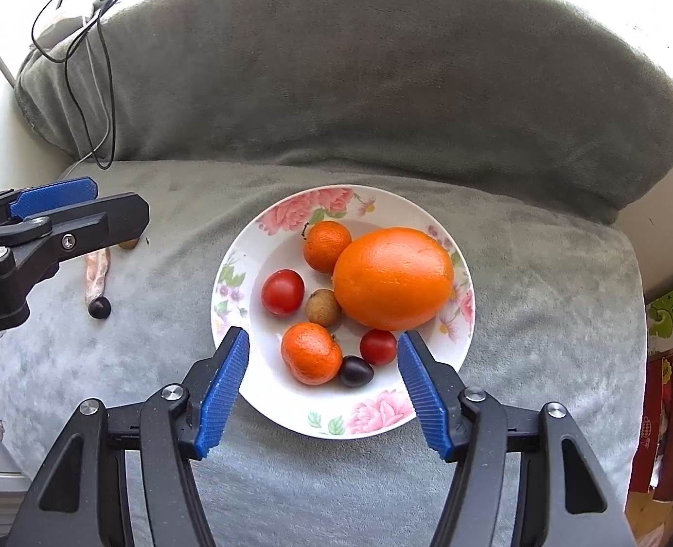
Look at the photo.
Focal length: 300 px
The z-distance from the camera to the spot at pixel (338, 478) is 17.2 centimetres.
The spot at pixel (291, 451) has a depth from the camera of 18.2 centimetres.
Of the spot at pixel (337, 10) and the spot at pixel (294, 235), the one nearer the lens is the spot at pixel (337, 10).
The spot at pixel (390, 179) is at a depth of 26.0 centimetres.
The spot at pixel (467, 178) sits 25.6 centimetres from the camera.
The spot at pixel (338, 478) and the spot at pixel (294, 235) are 18.2 centimetres apart.
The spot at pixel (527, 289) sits 21.3 centimetres from the camera.
